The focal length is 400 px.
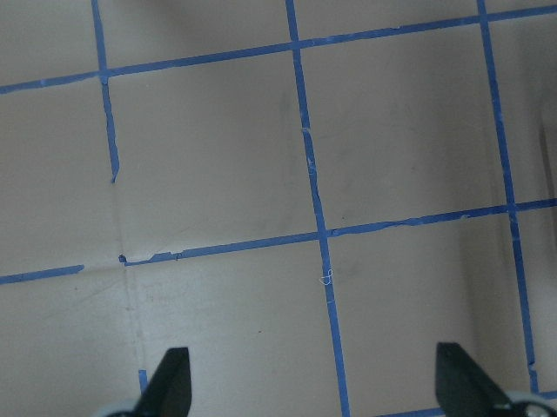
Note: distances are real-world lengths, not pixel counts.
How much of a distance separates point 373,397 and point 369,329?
0.085 metres

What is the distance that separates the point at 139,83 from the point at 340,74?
251 millimetres

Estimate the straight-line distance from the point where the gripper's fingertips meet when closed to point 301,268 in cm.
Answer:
34.5

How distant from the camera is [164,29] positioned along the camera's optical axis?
50.6cm

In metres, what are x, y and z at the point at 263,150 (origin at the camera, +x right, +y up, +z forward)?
(-0.021, 0.072, 0.505)

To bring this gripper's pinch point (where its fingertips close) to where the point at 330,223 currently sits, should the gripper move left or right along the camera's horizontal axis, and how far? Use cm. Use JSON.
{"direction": "right", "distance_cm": 5.0}

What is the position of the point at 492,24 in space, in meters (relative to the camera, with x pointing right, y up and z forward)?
(0.264, 0.230, 0.502)

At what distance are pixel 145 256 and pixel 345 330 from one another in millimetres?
265

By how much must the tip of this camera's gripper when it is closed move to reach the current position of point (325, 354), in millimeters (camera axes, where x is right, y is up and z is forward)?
(45, -124, 344)

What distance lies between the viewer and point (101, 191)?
1.665 feet

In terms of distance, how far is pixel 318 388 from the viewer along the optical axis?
1.653 feet

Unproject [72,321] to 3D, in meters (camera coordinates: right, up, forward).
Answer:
(-0.261, -0.143, 0.508)

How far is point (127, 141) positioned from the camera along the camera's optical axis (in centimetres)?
50.7

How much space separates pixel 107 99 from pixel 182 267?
231 millimetres

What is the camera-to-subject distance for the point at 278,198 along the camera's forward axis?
0.505 m

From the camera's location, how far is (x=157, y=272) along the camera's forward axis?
1.662 feet

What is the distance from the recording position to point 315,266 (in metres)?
0.504

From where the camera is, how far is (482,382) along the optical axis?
11.5 centimetres

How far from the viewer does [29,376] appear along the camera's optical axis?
508mm

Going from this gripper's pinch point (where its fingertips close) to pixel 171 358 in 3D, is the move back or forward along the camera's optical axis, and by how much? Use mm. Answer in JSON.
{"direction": "back", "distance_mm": 25}

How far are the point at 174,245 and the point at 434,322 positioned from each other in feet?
1.108

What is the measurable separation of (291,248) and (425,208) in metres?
0.173
